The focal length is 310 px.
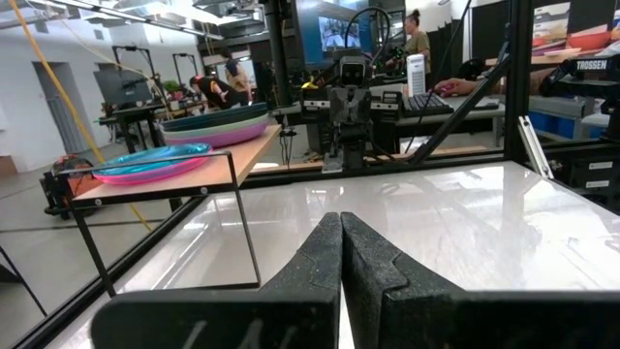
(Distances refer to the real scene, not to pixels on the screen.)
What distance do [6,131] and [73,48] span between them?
4.832 ft

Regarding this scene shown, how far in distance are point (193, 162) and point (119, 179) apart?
0.088m

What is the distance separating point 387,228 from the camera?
1.622ft

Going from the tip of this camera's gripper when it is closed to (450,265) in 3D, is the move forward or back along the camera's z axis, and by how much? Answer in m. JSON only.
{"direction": "forward", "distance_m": 0.275}

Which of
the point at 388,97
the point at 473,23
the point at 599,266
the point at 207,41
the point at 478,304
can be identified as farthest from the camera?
the point at 207,41

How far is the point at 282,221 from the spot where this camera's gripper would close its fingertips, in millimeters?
471

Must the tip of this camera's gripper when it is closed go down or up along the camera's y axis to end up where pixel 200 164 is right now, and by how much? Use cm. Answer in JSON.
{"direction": "up", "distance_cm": 3.8}

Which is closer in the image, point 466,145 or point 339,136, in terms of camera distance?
point 339,136

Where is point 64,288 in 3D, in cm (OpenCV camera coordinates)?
(-160.2, 71.2, 200.2)

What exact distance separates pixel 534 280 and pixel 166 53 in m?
4.901

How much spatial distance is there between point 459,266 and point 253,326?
1.316ft

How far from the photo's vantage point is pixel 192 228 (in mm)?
600

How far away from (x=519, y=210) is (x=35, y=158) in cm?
601.3

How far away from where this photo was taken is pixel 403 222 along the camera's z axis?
0.504 m

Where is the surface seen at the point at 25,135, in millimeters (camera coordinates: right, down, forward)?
(-4154, -618, 4492)

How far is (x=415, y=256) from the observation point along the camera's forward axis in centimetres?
41.3

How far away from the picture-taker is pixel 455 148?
0.782 m

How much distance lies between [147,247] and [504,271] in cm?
53.1

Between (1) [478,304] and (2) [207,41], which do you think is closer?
(1) [478,304]

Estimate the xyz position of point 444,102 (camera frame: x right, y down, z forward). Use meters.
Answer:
(0.408, -0.235, 0.971)

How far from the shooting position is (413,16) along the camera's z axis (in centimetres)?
323.0

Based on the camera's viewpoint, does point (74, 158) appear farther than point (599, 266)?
Yes

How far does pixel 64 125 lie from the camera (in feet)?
15.940

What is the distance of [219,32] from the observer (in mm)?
4265

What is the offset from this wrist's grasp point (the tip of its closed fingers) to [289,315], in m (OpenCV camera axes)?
(-0.013, -0.003, -0.074)

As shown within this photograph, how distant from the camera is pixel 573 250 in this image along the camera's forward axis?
1.231ft

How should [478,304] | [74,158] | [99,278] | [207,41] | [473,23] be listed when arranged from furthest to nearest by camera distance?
[207,41]
[74,158]
[473,23]
[99,278]
[478,304]
